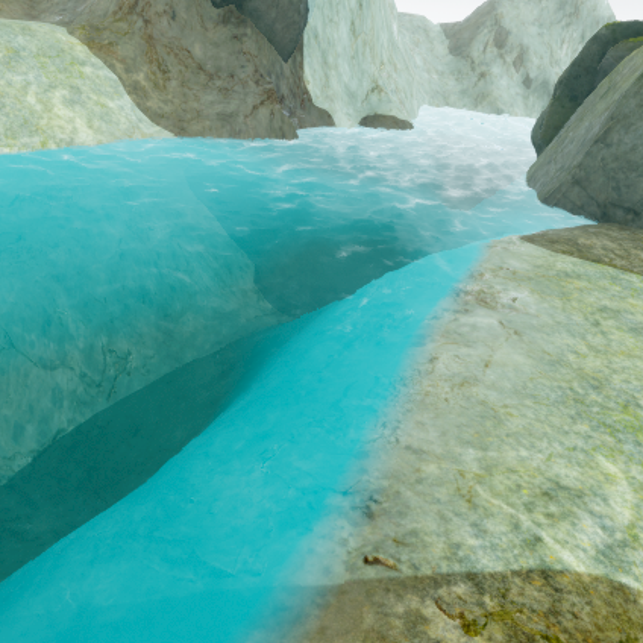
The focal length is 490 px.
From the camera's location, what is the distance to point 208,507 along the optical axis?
603 centimetres

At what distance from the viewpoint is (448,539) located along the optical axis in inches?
200

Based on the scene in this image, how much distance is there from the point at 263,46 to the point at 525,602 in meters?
24.0

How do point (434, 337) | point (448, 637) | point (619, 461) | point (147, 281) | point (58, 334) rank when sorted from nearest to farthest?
point (448, 637)
point (619, 461)
point (434, 337)
point (58, 334)
point (147, 281)

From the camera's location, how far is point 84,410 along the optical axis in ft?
43.7

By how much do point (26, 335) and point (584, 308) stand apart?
13.2 meters

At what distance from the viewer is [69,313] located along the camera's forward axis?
13062mm

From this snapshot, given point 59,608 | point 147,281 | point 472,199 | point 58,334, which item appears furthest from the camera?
point 472,199

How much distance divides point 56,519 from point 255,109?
17.1m

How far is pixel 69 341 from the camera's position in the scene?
42.9 feet

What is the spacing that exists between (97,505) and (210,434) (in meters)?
5.89

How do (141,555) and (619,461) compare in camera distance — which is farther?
(619,461)

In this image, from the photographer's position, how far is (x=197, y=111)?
19.6 meters

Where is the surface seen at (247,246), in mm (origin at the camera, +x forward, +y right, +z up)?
(19267, -3044, 3077)

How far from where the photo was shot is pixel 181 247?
52.5 feet

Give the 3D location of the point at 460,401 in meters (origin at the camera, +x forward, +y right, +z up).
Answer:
(7.13, 1.85, -1.06)

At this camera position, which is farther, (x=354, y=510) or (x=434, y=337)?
(x=434, y=337)

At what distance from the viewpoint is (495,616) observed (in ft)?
14.3

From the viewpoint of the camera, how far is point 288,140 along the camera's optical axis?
21409 mm

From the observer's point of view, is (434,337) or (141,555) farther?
(434,337)

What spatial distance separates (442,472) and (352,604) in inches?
76.3

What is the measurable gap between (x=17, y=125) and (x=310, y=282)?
12.6 m

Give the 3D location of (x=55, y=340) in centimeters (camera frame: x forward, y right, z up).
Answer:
(1282, -747, -53)
